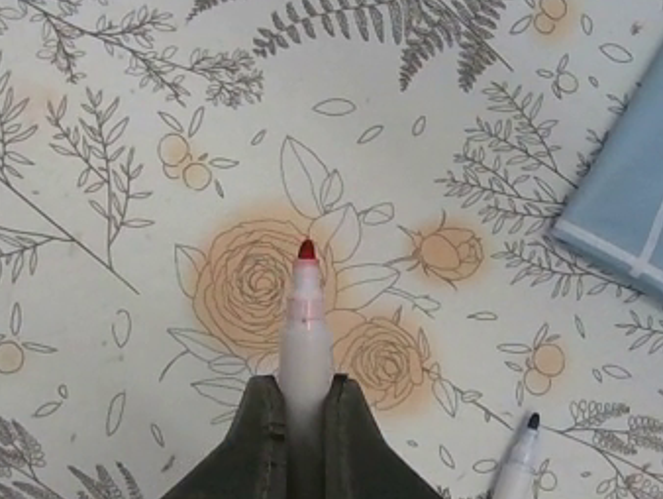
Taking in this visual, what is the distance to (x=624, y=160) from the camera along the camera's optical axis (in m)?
0.23

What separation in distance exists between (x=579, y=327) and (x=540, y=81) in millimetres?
76

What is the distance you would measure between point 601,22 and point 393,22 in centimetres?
6.5

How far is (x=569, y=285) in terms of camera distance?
236 mm

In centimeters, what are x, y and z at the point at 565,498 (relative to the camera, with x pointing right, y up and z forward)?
(7.1, -7.5, 23.0)

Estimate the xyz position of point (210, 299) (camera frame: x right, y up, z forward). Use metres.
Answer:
(-0.035, -0.015, 0.226)

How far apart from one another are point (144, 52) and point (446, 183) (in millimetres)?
98

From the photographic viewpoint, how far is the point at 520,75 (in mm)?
241

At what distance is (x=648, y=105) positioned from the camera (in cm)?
23.7

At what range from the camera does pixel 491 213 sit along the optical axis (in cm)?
23.6

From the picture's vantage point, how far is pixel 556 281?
0.774 ft

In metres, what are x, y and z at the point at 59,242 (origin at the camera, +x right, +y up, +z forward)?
(-0.079, 0.002, 0.223)

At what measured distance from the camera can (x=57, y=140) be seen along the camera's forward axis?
0.23 meters

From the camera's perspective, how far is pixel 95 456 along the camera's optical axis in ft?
0.72

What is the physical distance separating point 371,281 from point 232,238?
0.04 m

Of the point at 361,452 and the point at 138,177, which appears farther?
the point at 138,177

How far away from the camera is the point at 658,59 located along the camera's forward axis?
9.54 inches

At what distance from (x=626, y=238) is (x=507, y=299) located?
0.04 metres

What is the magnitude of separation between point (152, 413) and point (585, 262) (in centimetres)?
13.8

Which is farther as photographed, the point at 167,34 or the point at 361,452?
the point at 167,34

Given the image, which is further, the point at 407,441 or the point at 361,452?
the point at 407,441
